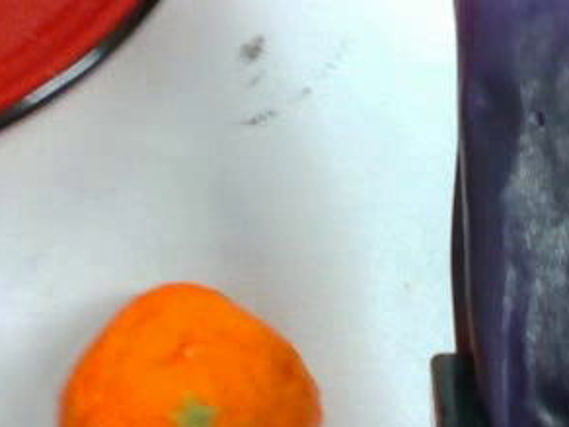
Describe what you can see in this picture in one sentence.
An orange citrus fruit sits on a white, slightly marked surface, with part of a red object with a dark rim at the top left and a dark purplish object along the right side.
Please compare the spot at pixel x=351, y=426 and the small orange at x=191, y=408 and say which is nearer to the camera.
small orange at x=191, y=408
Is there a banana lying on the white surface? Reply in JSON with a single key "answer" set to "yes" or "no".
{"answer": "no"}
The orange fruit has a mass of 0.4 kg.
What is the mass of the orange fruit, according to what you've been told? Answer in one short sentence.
The orange fruit has a mass of 0.4 kg.
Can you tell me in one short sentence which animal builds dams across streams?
Beavers build dams across streams.
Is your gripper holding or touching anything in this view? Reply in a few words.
Nothing that can be seen
